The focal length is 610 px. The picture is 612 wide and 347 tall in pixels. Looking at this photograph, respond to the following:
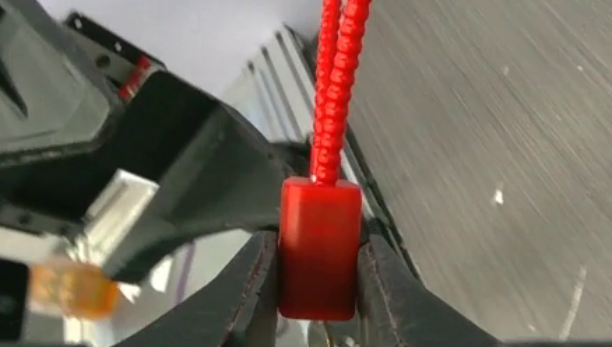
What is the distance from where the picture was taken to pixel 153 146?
0.879ft

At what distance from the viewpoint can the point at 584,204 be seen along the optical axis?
456 millimetres

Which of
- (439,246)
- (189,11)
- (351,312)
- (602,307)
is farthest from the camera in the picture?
(189,11)

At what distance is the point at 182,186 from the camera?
0.271m

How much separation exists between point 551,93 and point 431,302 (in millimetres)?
461

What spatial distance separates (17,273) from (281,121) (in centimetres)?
49.7

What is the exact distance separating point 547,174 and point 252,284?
1.419ft

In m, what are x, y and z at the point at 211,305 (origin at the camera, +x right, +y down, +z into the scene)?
(-0.015, 0.021, 0.096)

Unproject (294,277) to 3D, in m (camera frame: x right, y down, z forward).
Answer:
(-0.003, 0.024, 0.141)

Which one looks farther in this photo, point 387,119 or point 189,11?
point 189,11

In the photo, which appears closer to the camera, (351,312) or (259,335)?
(259,335)

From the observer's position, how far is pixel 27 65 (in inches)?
7.05

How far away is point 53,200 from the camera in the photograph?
270mm

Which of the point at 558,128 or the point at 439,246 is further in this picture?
the point at 439,246

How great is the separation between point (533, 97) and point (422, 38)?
159 millimetres

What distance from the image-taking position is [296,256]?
14.1 centimetres

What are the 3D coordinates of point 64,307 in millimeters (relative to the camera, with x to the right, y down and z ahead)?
(-332, 184, 845)

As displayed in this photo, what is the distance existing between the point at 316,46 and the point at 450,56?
0.234 metres

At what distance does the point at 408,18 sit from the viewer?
0.660 m

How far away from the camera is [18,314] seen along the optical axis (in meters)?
0.281

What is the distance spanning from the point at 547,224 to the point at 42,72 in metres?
0.407

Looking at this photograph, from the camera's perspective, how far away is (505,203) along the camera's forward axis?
50.5 centimetres

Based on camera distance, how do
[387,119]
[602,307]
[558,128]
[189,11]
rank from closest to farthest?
[602,307], [558,128], [387,119], [189,11]
